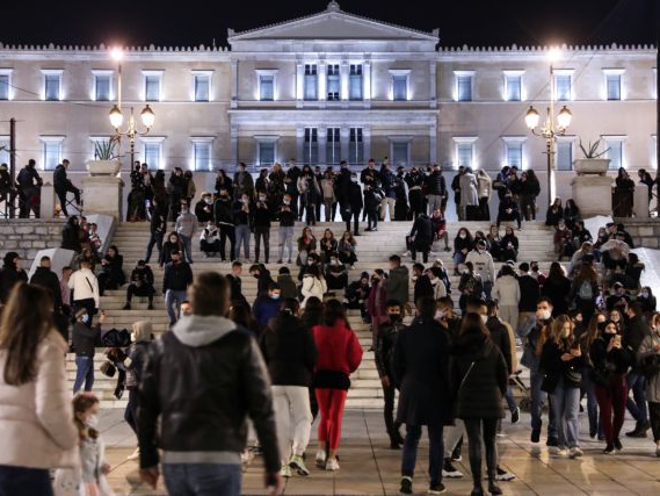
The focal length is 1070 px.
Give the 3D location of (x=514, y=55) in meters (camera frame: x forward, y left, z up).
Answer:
(57.78, -9.93, 10.37)

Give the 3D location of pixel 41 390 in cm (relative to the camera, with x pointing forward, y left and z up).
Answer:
(489, 131, -65)

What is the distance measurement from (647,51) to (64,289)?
4662 centimetres

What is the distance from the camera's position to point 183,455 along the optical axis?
4.74m

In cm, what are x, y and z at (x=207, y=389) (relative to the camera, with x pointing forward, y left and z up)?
(479, 55, -63)

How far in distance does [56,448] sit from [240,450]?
87 cm

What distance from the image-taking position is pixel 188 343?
4.85 meters

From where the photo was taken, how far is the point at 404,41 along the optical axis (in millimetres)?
57650

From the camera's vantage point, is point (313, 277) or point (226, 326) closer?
point (226, 326)

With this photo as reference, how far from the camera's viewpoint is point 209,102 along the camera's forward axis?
57.8m

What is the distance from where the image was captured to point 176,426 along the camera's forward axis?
4.78 metres

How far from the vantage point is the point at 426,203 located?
26571 millimetres

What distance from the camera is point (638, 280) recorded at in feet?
63.7

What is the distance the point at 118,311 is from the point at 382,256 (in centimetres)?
683

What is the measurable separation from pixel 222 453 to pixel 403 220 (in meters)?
25.0

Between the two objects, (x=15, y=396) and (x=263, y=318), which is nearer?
(x=15, y=396)

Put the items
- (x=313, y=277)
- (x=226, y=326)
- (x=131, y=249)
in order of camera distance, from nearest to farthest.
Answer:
(x=226, y=326) → (x=313, y=277) → (x=131, y=249)

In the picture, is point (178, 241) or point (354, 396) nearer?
point (354, 396)

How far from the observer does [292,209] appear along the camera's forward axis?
79.4ft

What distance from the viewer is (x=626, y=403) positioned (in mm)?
12434

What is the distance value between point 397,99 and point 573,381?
156ft

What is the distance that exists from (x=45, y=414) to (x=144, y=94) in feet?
179

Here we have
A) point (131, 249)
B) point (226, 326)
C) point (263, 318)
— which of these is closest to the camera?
point (226, 326)
